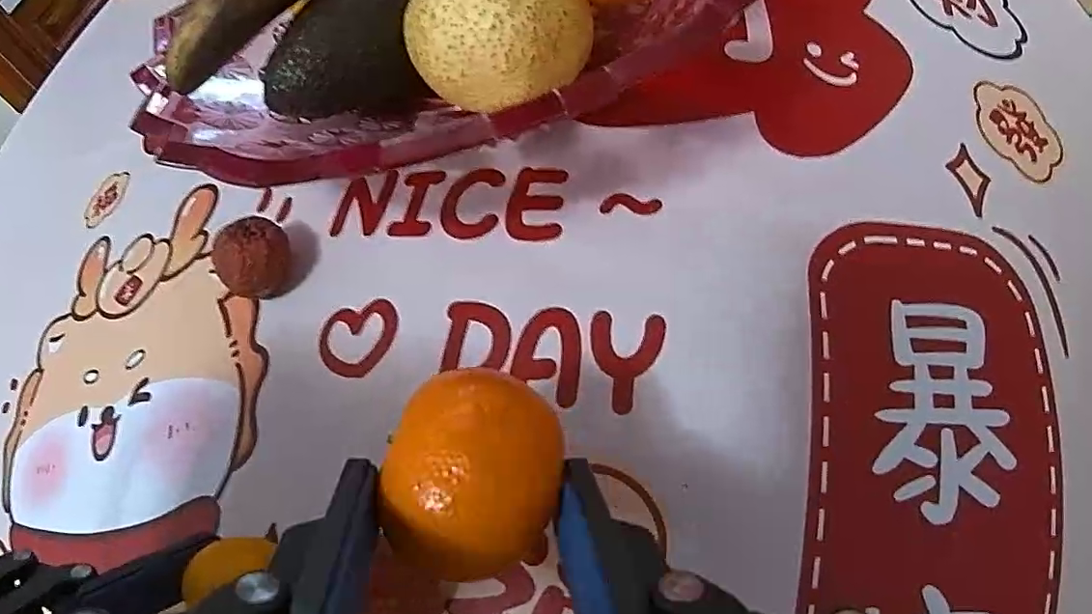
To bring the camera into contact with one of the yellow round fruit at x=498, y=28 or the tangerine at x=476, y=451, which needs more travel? The yellow round fruit.
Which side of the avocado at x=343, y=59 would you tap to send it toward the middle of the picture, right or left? Left.
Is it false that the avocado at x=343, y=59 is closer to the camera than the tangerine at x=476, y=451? Yes.
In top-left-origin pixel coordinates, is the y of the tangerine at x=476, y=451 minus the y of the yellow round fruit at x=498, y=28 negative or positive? Positive.
